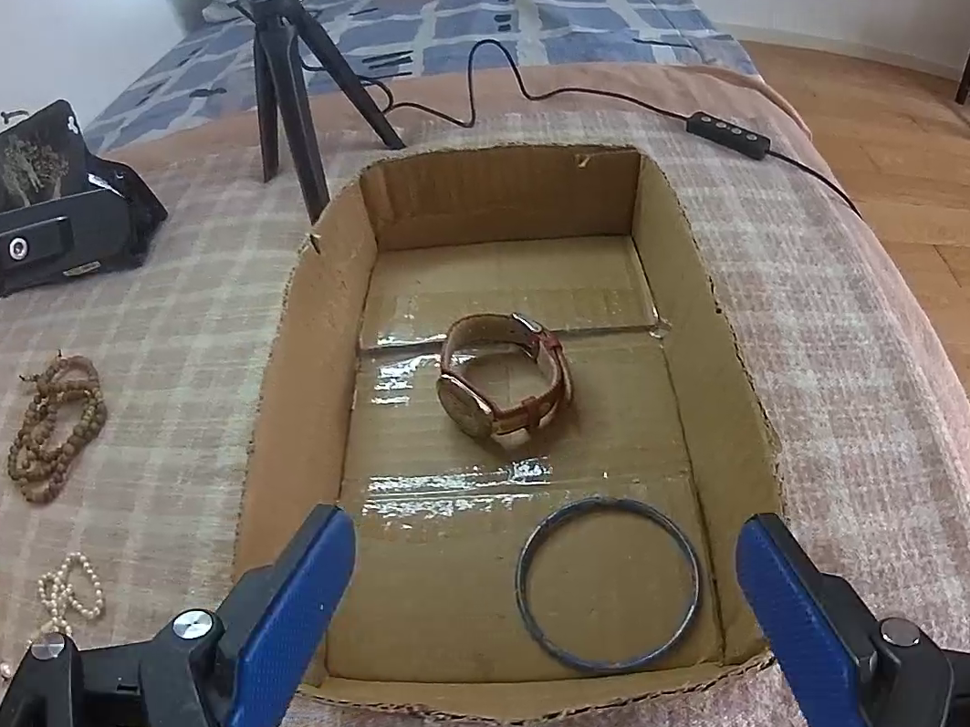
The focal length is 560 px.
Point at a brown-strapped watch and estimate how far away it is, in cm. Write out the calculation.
Pixel: (472, 410)
Edge pixels: (437, 382), (566, 364)
Size in pixels = √((566 - 437)² + (382 - 364)²) = 130 px
Actual size ≈ 5.7 cm
Distance from the camera = focal length · actual size / size in pixels = 560 · 5.7 / 130 = 24.6 cm
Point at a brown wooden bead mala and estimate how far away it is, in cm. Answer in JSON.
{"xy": [71, 380], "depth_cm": 27.2}
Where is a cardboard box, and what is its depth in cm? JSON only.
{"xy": [578, 241], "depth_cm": 32.6}
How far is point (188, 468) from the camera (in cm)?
24.4
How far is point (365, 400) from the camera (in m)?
0.261
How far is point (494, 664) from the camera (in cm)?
18.4
